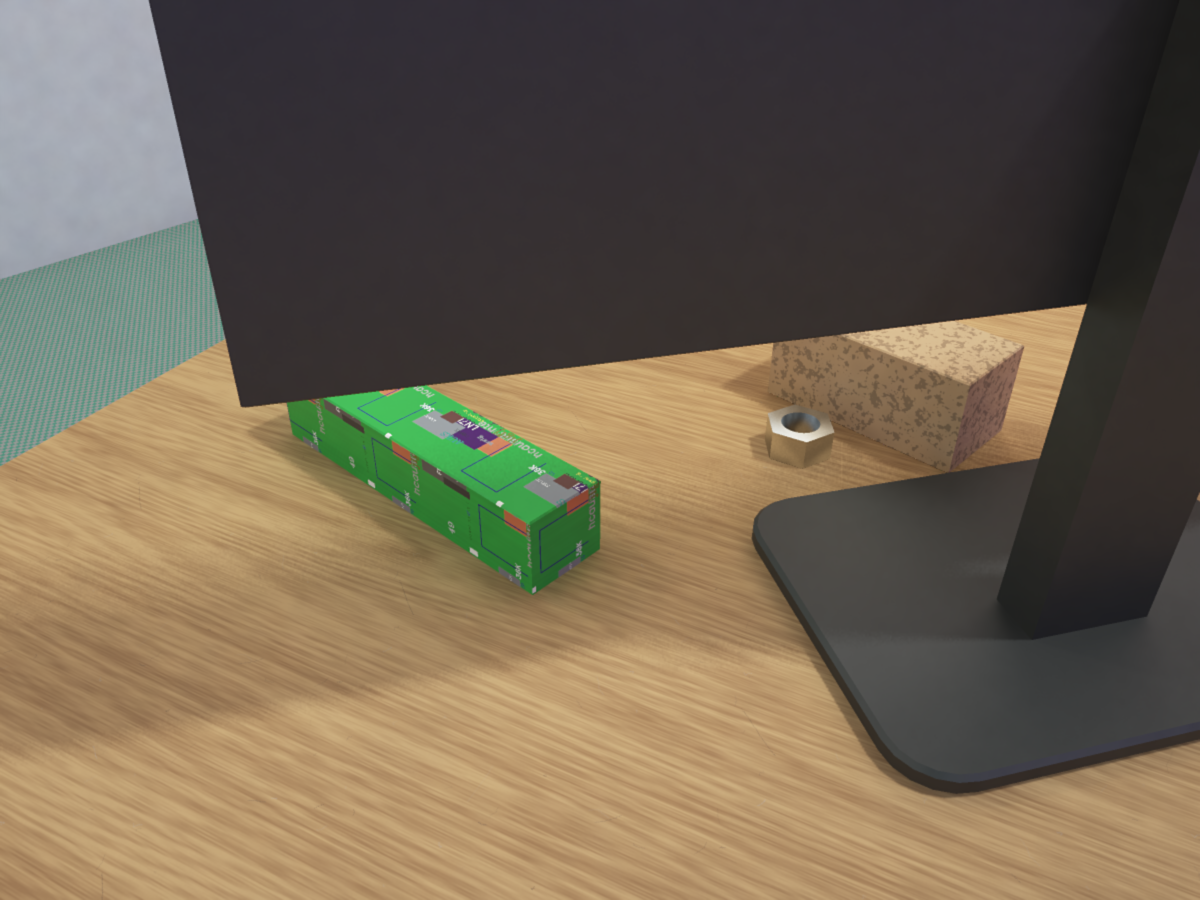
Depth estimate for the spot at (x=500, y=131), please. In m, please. 0.265m.
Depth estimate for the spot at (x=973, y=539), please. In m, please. 0.459m.
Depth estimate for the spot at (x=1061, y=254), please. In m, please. 0.336m.
